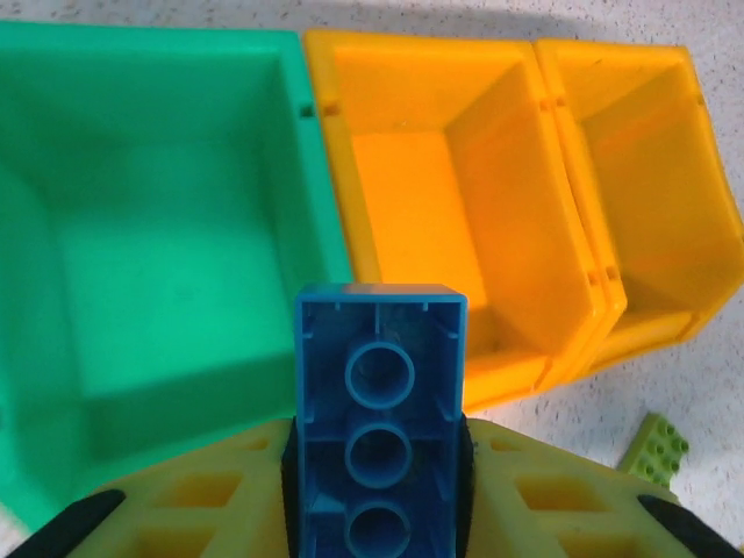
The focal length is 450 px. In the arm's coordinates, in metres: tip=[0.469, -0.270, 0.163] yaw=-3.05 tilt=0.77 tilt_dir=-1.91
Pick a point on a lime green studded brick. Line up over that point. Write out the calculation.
Lime green studded brick: pixel (655, 453)
Spot straight below the gripper: (378, 444)
Gap right in the picture ≈ 0.252 m
Gap up in the picture ≈ -0.036 m
Picture right, in the arm's axes = (cos(yaw), sin(yaw)) = (cos(-3.05), sin(-3.05)) = (-0.996, -0.091)
Picture up, in the arm's axes = (-sin(yaw), cos(yaw)) = (0.091, -0.996)
Move = gap right × picture right + gap up × picture up = 0.252 × (-0.996, -0.091) + (-0.036) × (0.091, -0.996) = (-0.254, 0.013) m
New position = tip + move = (0.469, -0.270) + (-0.254, 0.013) = (0.215, -0.257) m
Length of the move = √((-0.254)² + 0.013²) = 0.254 m
Lined up before moving (within 0.02 m)? 0.254 ≥ 0.02, so no
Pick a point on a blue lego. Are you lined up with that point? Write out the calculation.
Blue lego: pixel (380, 348)
Spot straight below the gripper: (378, 444)
Gap right in the picture ≈ -0.001 m
Gap up in the picture ≈ 0.019 m
Picture right, in the arm's axes = (cos(yaw), sin(yaw)) = (cos(-3.05), sin(-3.05)) = (-0.996, -0.091)
Picture up, in the arm's axes = (-sin(yaw), cos(yaw)) = (0.091, -0.996)
Move = gap right × picture right + gap up × picture up = -0.001 × (-0.996, -0.091) + 0.019 × (0.091, -0.996) = (0.003, -0.019) m
New position = tip + move = (0.469, -0.270) + (0.003, -0.019) = (0.472, -0.289) m
Length of the move = √(0.003² + (-0.019)²) = 0.019 m
Lined up (within 0.02 m)? 0.019 < 0.02, so yes
